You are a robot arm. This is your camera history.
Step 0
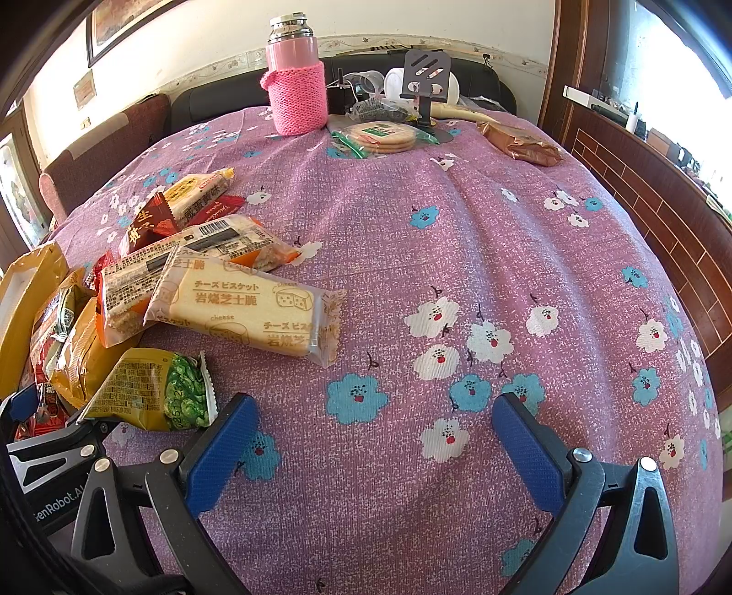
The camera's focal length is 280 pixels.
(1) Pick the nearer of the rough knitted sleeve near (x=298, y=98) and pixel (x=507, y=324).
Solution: pixel (x=507, y=324)
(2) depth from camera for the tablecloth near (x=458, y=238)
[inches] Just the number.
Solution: 6.6
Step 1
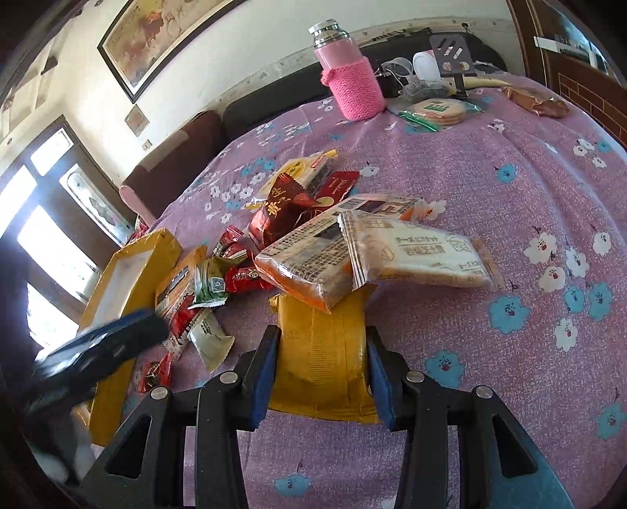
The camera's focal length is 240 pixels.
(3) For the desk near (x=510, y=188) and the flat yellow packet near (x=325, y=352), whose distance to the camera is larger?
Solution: desk
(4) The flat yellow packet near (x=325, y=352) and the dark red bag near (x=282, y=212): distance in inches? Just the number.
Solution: 4.9
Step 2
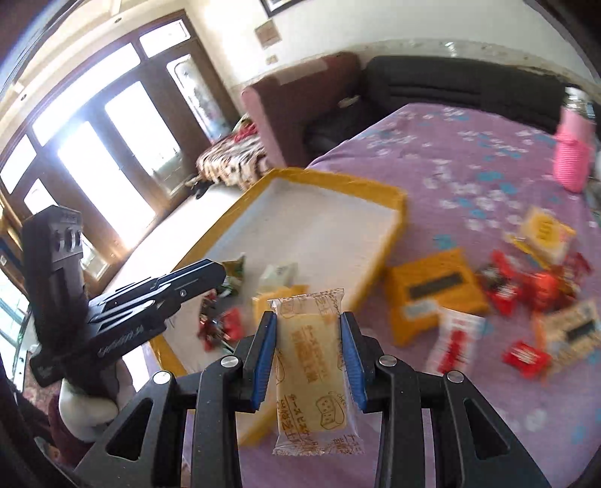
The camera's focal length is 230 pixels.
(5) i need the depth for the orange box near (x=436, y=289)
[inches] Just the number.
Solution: 7.3
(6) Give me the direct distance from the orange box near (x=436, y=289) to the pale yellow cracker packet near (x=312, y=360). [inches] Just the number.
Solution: 5.6
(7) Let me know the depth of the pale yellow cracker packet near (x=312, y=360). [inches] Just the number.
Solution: 4.2
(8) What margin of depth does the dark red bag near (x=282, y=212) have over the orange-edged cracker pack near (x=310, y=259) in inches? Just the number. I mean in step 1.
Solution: 2.7
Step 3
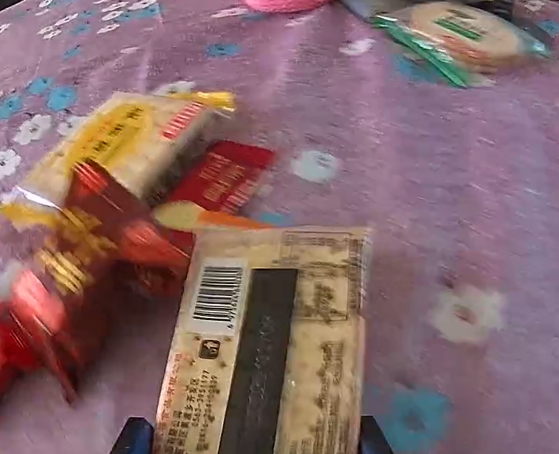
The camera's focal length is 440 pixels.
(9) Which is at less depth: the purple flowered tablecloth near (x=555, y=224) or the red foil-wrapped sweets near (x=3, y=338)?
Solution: red foil-wrapped sweets
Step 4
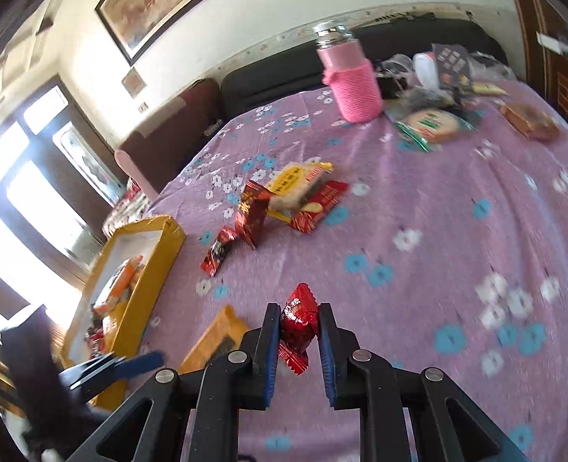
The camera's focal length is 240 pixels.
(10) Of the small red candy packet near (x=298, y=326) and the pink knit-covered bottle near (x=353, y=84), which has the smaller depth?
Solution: small red candy packet
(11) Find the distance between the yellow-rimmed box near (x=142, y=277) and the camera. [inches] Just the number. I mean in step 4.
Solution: 11.2
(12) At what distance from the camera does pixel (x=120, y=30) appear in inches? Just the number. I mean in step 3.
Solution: 13.2
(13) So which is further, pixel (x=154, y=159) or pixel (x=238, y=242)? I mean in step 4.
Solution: pixel (x=154, y=159)
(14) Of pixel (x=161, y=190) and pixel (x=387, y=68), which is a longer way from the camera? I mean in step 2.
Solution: pixel (x=161, y=190)
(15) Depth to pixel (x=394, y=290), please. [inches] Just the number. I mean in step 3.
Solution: 5.8
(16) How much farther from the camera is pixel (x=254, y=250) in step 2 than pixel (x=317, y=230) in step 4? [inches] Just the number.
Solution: 2.3
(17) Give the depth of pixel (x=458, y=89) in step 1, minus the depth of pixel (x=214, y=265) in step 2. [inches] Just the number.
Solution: 3.2
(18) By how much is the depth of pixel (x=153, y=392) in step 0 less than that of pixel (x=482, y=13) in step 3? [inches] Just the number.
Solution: 6.9
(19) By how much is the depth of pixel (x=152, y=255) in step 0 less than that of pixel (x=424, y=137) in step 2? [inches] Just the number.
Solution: 10.4
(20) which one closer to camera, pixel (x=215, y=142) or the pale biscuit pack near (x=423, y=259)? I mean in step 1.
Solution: pale biscuit pack near (x=423, y=259)
